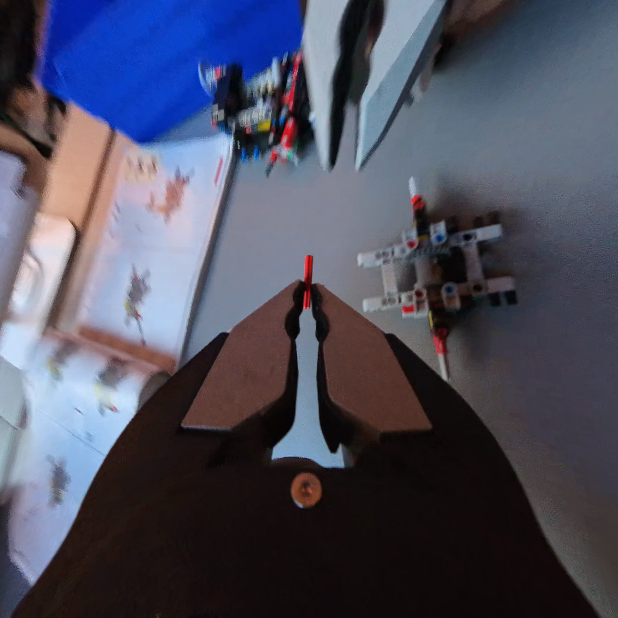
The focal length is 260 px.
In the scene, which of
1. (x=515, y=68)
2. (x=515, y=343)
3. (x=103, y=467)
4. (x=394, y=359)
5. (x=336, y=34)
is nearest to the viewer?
(x=103, y=467)

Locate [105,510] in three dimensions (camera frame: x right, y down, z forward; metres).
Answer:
(-0.039, 0.039, 0.050)

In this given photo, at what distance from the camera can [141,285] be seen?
294 millimetres

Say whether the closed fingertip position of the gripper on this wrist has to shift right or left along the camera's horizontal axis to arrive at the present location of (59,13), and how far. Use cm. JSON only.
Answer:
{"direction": "left", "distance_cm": 28.1}

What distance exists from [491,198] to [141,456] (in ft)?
0.735

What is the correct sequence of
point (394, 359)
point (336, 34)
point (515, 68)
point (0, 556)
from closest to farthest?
1. point (394, 359)
2. point (336, 34)
3. point (515, 68)
4. point (0, 556)

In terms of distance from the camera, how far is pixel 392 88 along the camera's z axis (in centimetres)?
11.7

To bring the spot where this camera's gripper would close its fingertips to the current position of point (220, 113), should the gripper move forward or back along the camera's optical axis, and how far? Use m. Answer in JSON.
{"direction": "forward", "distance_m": 0.073}

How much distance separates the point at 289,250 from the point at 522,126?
0.601 feet

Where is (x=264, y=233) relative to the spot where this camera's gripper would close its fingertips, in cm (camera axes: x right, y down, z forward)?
(-4.2, -5.6, 9.2)

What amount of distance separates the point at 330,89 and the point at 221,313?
0.624ft

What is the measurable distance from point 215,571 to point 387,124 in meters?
0.164

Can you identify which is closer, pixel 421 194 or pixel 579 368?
pixel 579 368

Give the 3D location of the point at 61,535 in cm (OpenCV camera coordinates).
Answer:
(-26.4, 24.2, 27.7)

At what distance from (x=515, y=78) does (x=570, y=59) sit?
1.15 inches

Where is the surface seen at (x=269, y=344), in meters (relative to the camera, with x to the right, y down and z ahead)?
(-0.014, 0.012, 0.090)

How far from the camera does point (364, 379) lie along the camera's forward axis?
7.8 cm

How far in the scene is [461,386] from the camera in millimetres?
161

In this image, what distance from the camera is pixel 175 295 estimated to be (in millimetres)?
270

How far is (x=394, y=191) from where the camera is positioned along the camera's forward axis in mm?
201

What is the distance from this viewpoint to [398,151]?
205 mm

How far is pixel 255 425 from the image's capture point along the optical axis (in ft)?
0.217

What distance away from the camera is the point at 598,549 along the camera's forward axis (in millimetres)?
126

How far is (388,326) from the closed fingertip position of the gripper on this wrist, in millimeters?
71

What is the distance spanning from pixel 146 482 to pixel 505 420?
0.178 m

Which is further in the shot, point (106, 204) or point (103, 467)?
point (106, 204)

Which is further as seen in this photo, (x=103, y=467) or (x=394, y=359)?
(x=394, y=359)
